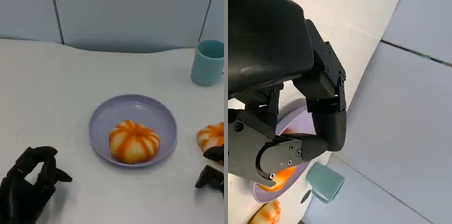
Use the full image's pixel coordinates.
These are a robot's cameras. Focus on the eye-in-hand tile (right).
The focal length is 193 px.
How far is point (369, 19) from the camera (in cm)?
40.9
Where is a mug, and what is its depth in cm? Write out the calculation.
Position in the image: (325, 182)
Opposite edges: (308, 172), (337, 192)
Size in the image = sqrt((337 - 308)^2 + (192 - 172)^2) = 35 px
True size: about 9.8 cm
Distance = focal length * true size / size in the image = 193 * 9.8 / 35 = 54.0 cm
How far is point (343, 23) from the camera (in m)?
0.329
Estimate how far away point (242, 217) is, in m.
0.356
